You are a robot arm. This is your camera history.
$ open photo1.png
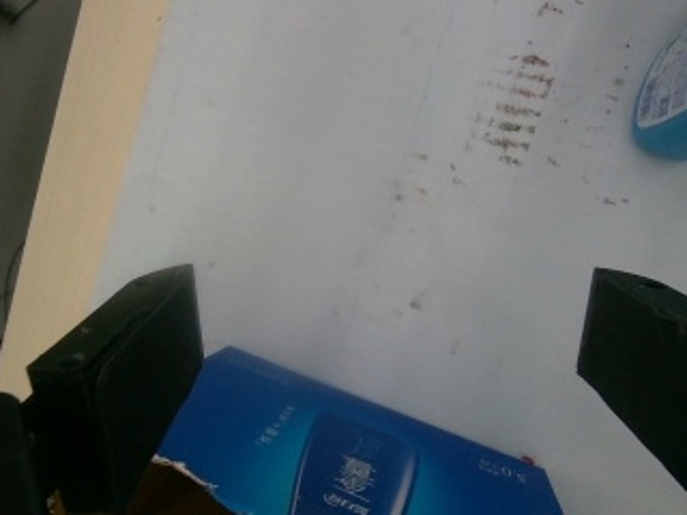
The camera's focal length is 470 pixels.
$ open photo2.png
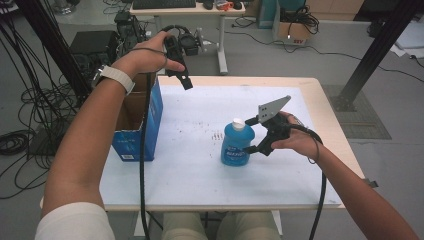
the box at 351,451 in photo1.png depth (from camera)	0.26 metres
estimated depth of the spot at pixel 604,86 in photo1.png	0.30 metres
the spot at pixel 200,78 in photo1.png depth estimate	0.35 metres
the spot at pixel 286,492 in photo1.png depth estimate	0.21 metres
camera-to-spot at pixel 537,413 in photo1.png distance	0.32 metres
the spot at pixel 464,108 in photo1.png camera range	0.31 metres
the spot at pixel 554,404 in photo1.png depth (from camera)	0.32 metres
